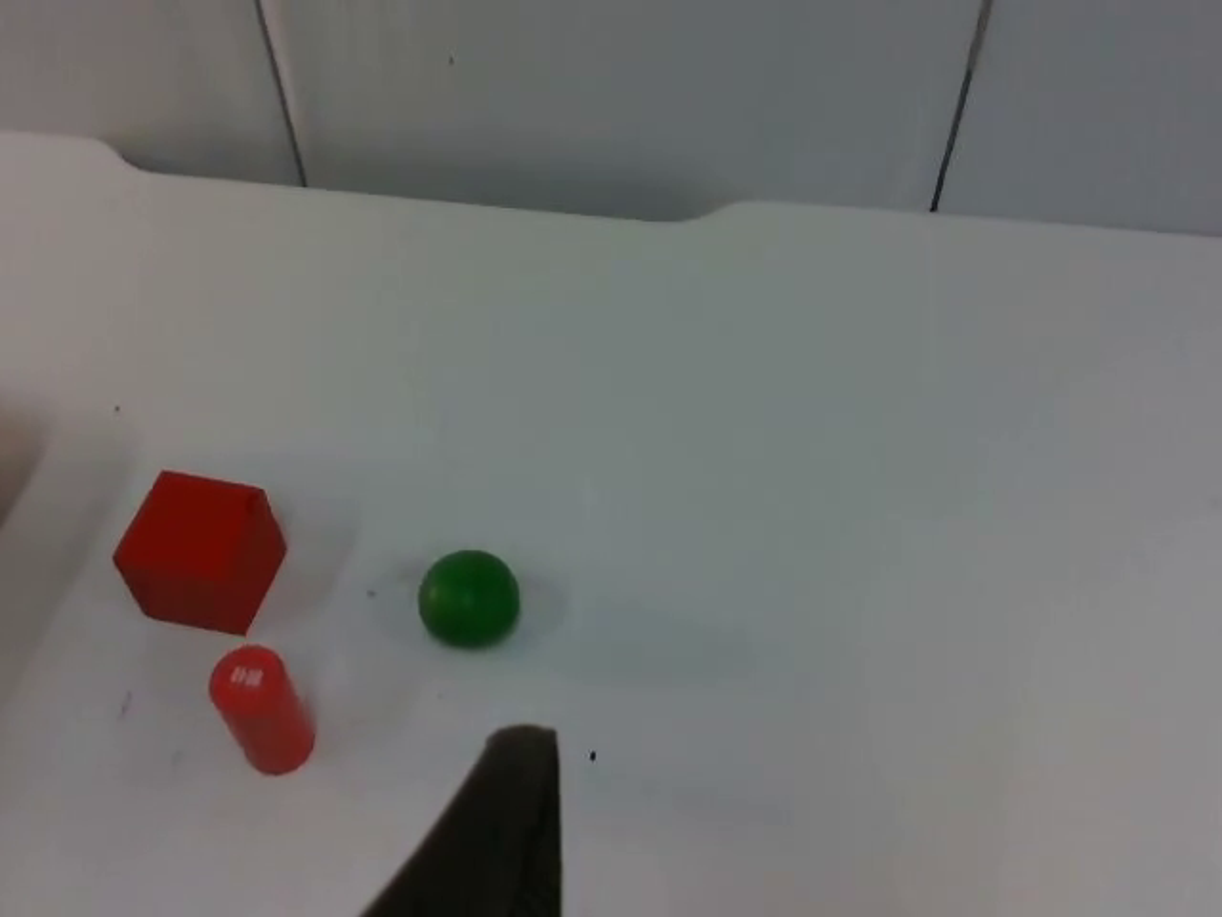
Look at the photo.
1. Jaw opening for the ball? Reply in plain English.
Just about 4.5 cm.
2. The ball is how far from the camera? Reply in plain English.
I'd say 50.0 cm.
